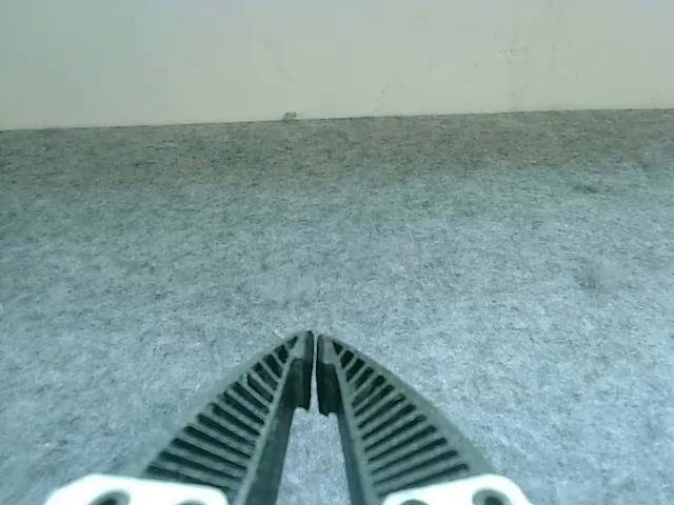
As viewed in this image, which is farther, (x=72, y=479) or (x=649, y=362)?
(x=649, y=362)

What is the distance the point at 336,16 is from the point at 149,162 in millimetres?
183

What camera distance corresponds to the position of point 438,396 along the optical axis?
8.52 inches

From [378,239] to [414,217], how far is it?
0.109ft

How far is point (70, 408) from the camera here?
211mm

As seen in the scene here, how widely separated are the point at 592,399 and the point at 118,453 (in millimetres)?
207

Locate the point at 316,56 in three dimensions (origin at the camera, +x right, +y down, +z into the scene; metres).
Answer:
(-0.027, -0.160, 0.387)

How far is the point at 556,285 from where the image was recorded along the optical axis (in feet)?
0.884

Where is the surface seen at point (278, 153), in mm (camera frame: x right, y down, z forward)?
(-56, -79, 376)

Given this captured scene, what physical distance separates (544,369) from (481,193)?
0.147 metres

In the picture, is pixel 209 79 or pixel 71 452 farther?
pixel 209 79

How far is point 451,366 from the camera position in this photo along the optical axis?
0.749 ft

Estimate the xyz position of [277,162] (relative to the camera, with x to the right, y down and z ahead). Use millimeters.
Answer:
(-56, -70, 367)

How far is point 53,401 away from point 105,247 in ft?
0.349

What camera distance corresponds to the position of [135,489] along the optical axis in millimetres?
69

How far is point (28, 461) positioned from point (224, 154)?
0.809 ft

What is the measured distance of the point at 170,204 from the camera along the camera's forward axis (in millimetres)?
325

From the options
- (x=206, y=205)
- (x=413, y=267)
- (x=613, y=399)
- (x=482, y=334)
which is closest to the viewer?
(x=613, y=399)

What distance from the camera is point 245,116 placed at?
416 mm

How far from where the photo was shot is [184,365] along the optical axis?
229 mm

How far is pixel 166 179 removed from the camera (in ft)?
1.144

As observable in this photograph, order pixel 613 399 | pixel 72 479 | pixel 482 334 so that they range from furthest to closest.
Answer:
1. pixel 482 334
2. pixel 613 399
3. pixel 72 479

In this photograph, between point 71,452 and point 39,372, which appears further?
point 39,372
